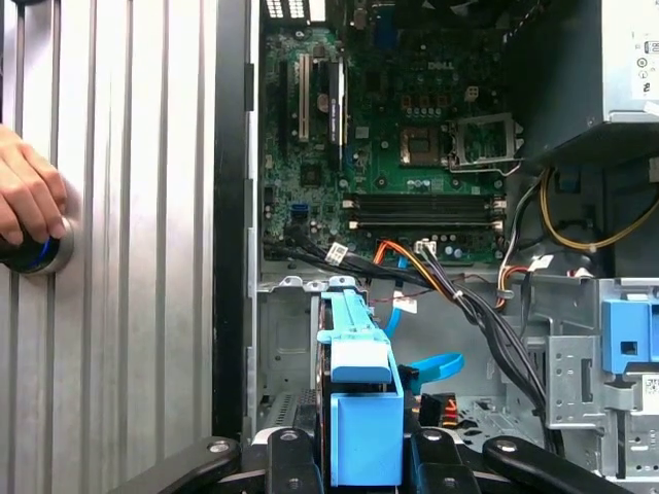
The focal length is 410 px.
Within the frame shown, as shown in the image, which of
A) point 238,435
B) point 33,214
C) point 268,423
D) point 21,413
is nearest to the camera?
point 238,435

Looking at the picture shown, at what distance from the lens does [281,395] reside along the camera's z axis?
41.0 cm

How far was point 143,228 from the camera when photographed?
0.434m

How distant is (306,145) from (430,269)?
175mm

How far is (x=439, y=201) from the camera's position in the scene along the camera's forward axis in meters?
0.406

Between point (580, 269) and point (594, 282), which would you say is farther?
point (580, 269)

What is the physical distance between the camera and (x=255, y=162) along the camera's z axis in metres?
0.264

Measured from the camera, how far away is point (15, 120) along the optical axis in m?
0.441

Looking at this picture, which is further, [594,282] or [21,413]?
[21,413]

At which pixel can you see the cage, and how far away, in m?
[289,341], 0.424 m

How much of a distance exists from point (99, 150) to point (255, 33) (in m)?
0.265

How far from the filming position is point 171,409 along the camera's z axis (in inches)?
16.82

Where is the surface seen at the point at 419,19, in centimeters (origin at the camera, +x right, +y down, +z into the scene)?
(8.5, -21.4, 37.2)

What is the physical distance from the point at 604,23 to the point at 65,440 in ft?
1.987

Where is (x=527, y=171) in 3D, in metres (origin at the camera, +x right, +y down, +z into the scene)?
(0.205, -0.082, 0.415)

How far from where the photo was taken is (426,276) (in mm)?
357

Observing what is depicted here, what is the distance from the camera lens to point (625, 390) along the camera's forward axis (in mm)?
257

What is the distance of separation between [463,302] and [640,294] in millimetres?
124

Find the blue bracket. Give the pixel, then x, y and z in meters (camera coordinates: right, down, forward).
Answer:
(360, 395), at (0.010, 0.041, 0.117)
